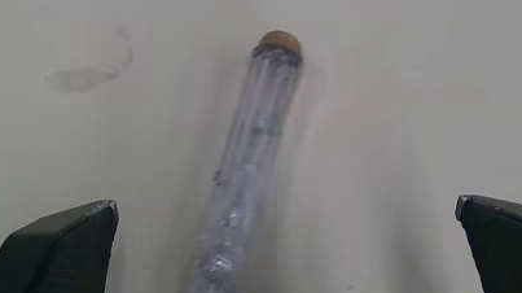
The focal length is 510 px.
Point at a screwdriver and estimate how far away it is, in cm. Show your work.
Location: (245, 169)
Opposite edges: (198, 247), (243, 261)
Size in the image = √((243 - 198)² + (261 - 247)²) = 47 px
Physical size ≈ 1.2 cm
Depth = focal length × physical size / size in the image = 510 × 1.2 / 47 = 13.0 cm
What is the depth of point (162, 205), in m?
0.128
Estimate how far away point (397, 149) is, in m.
0.135
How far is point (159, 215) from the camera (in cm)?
12.7
